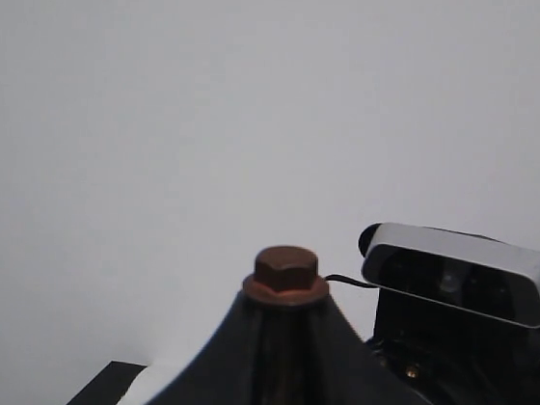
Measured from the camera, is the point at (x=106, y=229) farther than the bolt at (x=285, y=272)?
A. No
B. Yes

B.

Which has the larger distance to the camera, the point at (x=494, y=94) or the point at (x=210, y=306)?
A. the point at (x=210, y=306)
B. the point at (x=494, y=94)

A.

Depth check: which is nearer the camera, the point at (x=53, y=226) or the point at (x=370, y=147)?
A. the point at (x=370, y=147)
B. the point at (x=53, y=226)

A.

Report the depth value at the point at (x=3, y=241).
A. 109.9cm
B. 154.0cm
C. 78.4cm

C.

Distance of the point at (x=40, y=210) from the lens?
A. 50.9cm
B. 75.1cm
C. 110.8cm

B.

